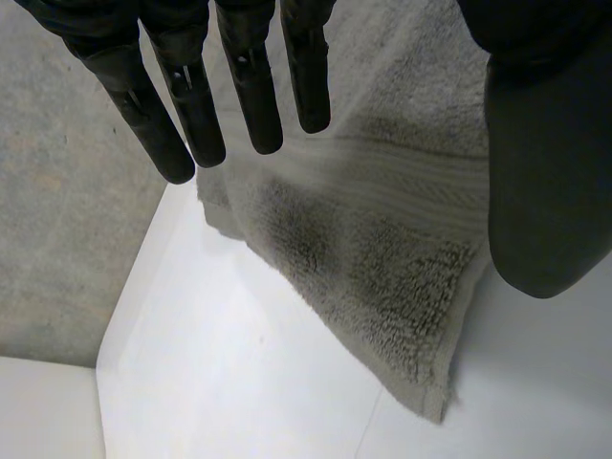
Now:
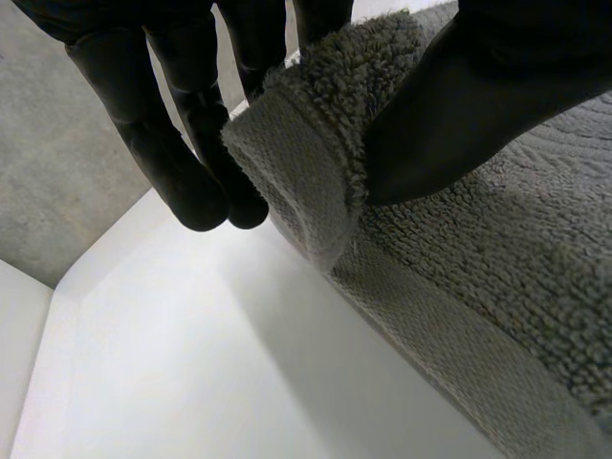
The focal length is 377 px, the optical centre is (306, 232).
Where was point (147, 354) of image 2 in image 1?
[177, 377]
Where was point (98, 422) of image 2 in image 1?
[160, 441]
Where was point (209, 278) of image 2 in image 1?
[200, 302]
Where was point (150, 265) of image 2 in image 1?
[158, 312]
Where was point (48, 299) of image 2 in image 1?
[93, 378]
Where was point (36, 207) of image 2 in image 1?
[51, 306]
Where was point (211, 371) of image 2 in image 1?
[220, 366]
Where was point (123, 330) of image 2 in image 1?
[156, 370]
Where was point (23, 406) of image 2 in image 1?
out of view
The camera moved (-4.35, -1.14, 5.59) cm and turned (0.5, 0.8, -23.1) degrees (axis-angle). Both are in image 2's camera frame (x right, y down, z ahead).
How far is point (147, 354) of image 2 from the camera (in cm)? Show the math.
Match in image 1: (177, 377)
Lens distortion: small
With the camera's turn undone = (177, 377) rotated by (-0.5, -0.8, 23.1) degrees = (123, 318)
Shift in y = 318 - 354 = -36 px
Pixels from centre = 318 - 232 = 86 px
Depth = (focal length * move down - pixels from centre * move ahead) / shift = (377 * (-1.14) - 86 * 5.59) / (-36) = (-429.78 - 480.74) / (-36) = -910.52 / (-36) = 25.3 cm
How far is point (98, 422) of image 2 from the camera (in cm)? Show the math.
Match in image 1: (160, 441)
Lens distortion: small
With the camera's turn undone = (160, 441) rotated by (-0.5, -0.8, 23.1) degrees = (81, 371)
Shift in y = 371 - 422 = -51 px
Pixels from centre = 371 - 232 = 139 px
Depth = (focal length * move down - pixels from centre * move ahead) / shift = (377 * (-1.14) - 139 * 5.59) / (-51) = (-429.78 - 777.01) / (-51) = -1206.79 / (-51) = 23.7 cm
